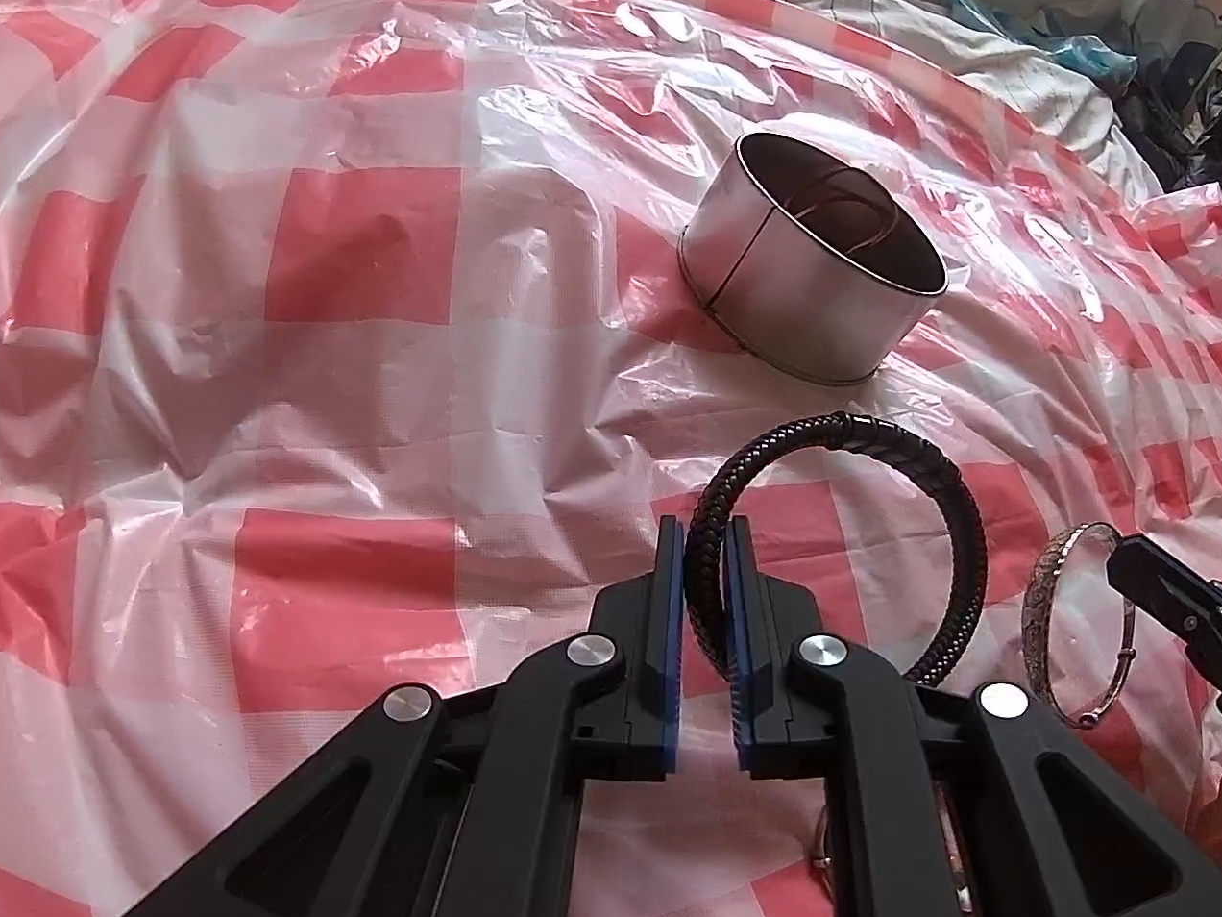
Suppose the fingers open to 20 cm. Is the round metal tin seen at (815, 270) too wide to slip between them? Answer: no
Which way does the round metal tin seen at (815, 270) need to move, left or right, to be horizontally centred in the photo? Answer: left
